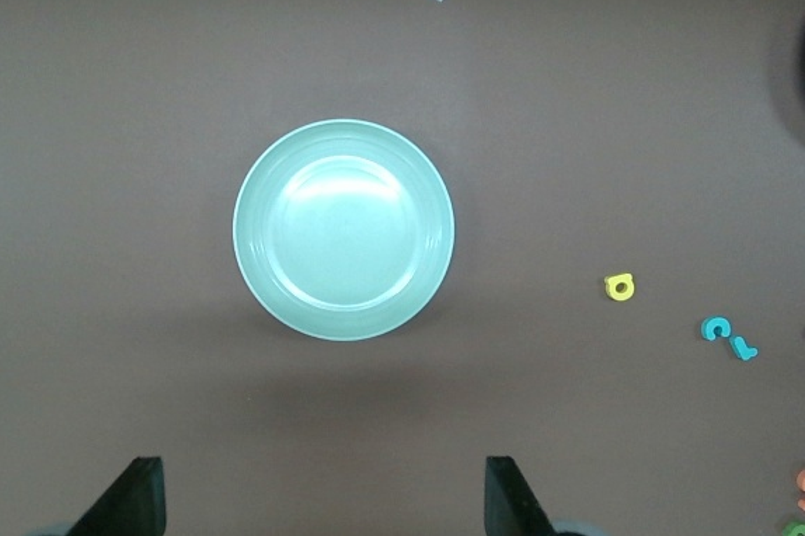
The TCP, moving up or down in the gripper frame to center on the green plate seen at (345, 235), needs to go 5.8cm up.
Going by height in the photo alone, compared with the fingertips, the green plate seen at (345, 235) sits higher.
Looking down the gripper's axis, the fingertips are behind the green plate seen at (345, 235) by 34.8cm.
